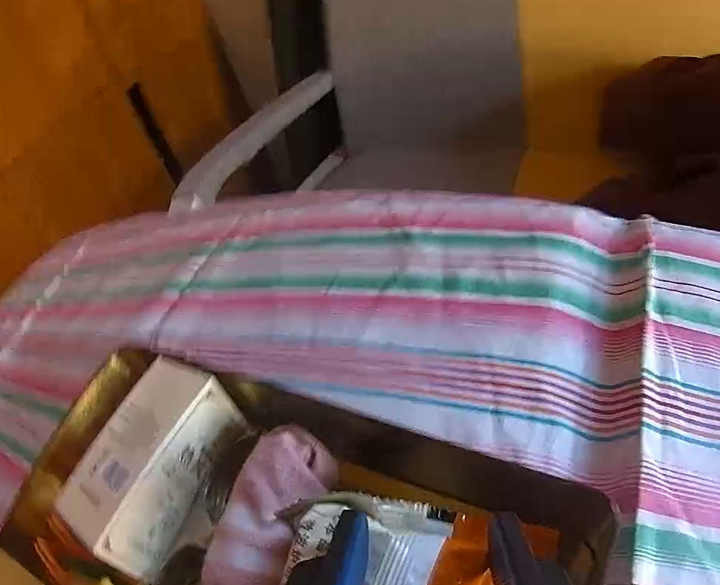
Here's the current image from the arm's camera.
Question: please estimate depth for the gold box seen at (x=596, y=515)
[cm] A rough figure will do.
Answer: 11

